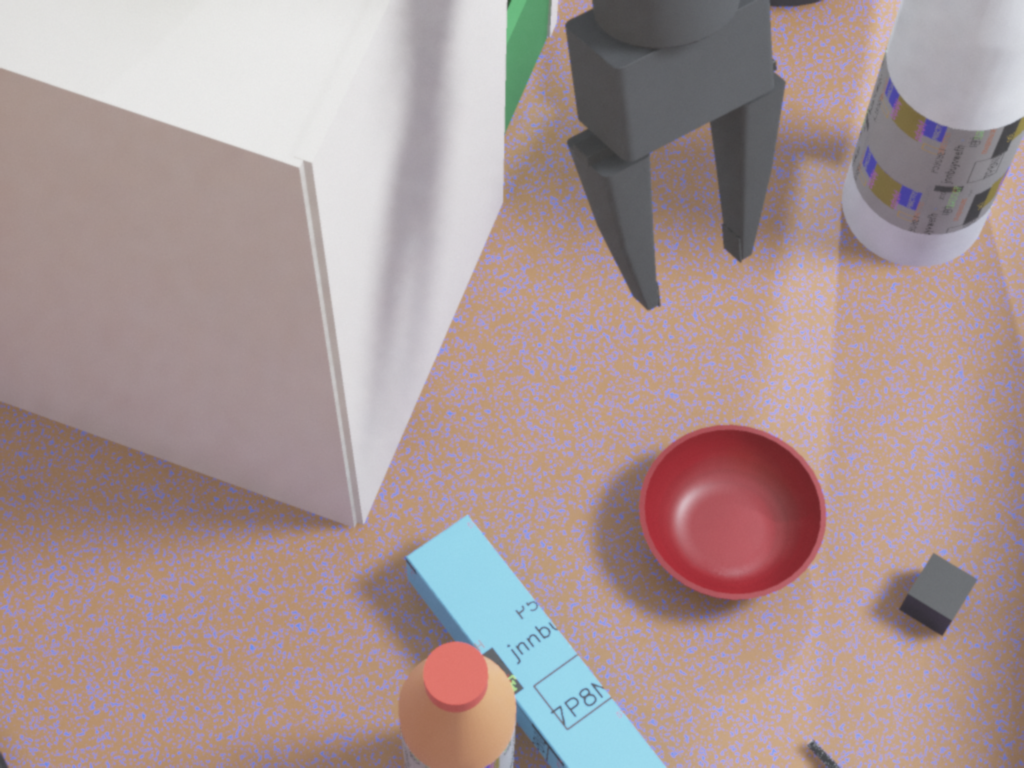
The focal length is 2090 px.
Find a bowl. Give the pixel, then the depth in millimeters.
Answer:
(732, 512), 1189 millimeters

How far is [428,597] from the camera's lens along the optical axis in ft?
3.78

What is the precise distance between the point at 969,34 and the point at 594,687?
39.0 cm

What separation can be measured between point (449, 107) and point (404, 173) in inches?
2.53

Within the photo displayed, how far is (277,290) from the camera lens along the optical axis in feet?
3.08

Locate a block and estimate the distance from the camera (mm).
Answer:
(938, 594), 1145 mm

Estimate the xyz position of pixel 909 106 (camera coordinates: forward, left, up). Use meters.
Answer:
(1.129, -0.215, 0.150)

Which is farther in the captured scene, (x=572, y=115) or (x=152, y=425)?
(x=572, y=115)

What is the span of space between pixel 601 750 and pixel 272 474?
0.24 metres

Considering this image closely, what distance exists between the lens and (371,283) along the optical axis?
100.1 centimetres

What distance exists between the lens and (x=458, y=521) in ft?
3.77

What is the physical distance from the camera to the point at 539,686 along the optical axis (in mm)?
1110

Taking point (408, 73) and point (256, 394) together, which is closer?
point (408, 73)

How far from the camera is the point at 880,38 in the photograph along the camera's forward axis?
1332mm

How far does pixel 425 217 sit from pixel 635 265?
144 millimetres

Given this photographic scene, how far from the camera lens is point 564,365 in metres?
1.23

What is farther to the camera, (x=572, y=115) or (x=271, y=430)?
(x=572, y=115)

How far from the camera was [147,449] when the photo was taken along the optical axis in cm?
119.7

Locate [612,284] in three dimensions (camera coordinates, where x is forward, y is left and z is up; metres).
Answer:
(1.254, -0.060, 0.060)
